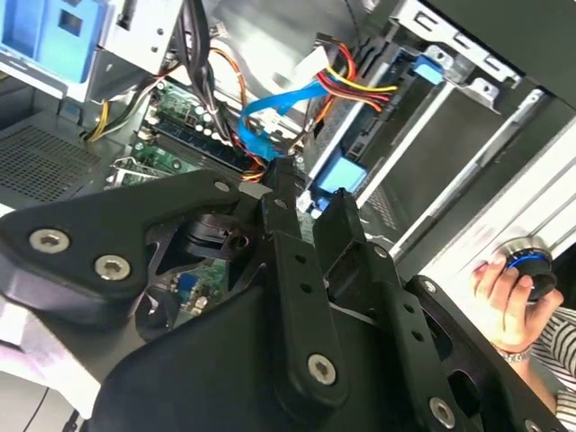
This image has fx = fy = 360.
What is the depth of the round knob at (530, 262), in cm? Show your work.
True size ~ 7.2 cm
Endpoints: (513, 239), (550, 289)
Size in pixels = sqrt((550 - 513)**2 + (289 - 239)**2) = 62 px
Distance = focal length * true size / size in pixels = 360 * 7.2 / 62 = 41.8 cm
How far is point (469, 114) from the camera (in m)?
0.277
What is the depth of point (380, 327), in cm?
8.8
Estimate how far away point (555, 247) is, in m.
0.462
